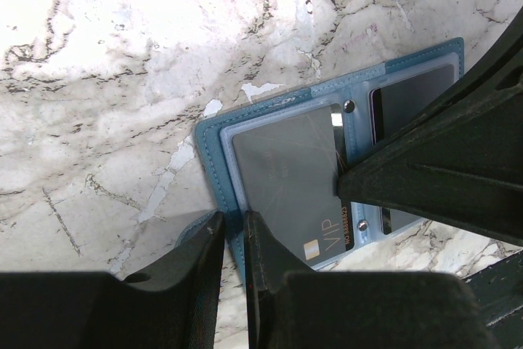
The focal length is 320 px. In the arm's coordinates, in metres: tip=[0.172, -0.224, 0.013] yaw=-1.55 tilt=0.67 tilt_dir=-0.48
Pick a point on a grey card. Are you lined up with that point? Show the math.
Grey card: pixel (288, 175)
Spot straight below the gripper: (232, 215)
Offset right in the picture ≈ 0.029 m
Offset up in the picture ≈ 0.016 m
Picture right, in the arm's axes = (cos(yaw), sin(yaw)) = (cos(-1.55), sin(-1.55)) = (0.021, -1.000)
Picture up, in the arm's axes = (-sin(yaw), cos(yaw)) = (1.000, 0.021)
Move = offset right × picture right + offset up × picture up = 0.029 × (0.021, -1.000) + 0.016 × (1.000, 0.021) = (0.017, -0.029) m
Goal = tip + move = (0.172, -0.224) + (0.017, -0.029) = (0.189, -0.253) m
Distance to move = √(0.017² + (-0.029)²) = 0.034 m
Lined up (within 0.02 m)? 0.034 ≥ 0.02, so no
